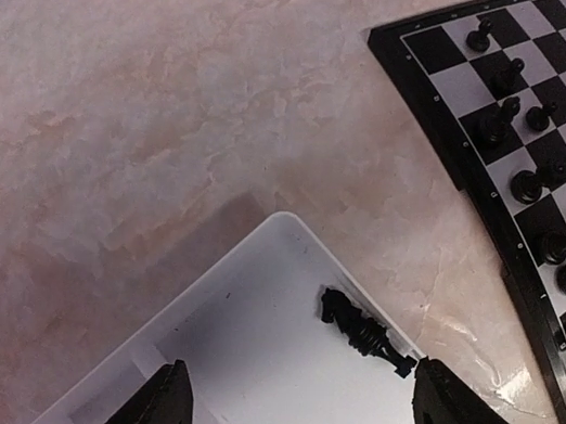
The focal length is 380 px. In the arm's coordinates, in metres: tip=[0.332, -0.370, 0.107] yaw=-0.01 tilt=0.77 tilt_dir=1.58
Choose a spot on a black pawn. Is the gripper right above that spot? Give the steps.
Black pawn: pixel (476, 40)
Where the gripper would land: (304, 351)
Gap right in the picture: about 0.115 m
Gap up in the picture: about 0.175 m
Picture right, in the arm's axes = (cos(yaw), sin(yaw)) = (cos(-0.01), sin(-0.01)) = (1.000, -0.010)
Picture up, in the arm's axes = (-sin(yaw), cos(yaw)) = (0.010, 1.000)
Move = gap right * picture right + gap up * picture up = 0.115 * (1.000, -0.010) + 0.175 * (0.010, 1.000) = (0.117, 0.174) m
Goal = tip + move = (0.332, -0.370) + (0.117, 0.174) = (0.449, -0.196) m
Distance to move = sqrt(0.117^2 + 0.174^2) = 0.210 m
Lined up (within 0.02 m)? 0.210 >= 0.02, so no
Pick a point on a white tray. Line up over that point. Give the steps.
White tray: pixel (281, 383)
Where the gripper would land: (304, 351)
Gap right in the picture: about -0.012 m
Gap up in the picture: about -0.017 m
Picture right, in the arm's axes = (cos(yaw), sin(yaw)) = (cos(-0.01), sin(-0.01)) = (1.000, -0.010)
Picture up, in the arm's axes = (-sin(yaw), cos(yaw)) = (0.010, 1.000)
Move = gap right * picture right + gap up * picture up = -0.012 * (1.000, -0.010) + (-0.017) * (0.010, 1.000) = (-0.012, -0.017) m
Goal = tip + move = (0.332, -0.370) + (-0.012, -0.017) = (0.320, -0.387) m
Distance to move = sqrt((-0.012)^2 + (-0.017)^2) = 0.021 m
Already lined up (within 0.02 m)? 0.021 >= 0.02, so no
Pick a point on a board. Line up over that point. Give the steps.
Board: pixel (553, 27)
Where the gripper would land: (304, 351)
Gap right in the picture: about 0.193 m
Gap up in the picture: about 0.202 m
Picture right, in the arm's axes = (cos(yaw), sin(yaw)) = (cos(-0.01), sin(-0.01)) = (1.000, -0.010)
Picture up, in the arm's axes = (-sin(yaw), cos(yaw)) = (0.010, 1.000)
Move = gap right * picture right + gap up * picture up = 0.193 * (1.000, -0.010) + 0.202 * (0.010, 1.000) = (0.195, 0.200) m
Goal = tip + move = (0.332, -0.370) + (0.195, 0.200) = (0.527, -0.170) m
Distance to move = sqrt(0.195^2 + 0.200^2) = 0.279 m
Already lined up (within 0.02 m)? 0.279 >= 0.02, so no
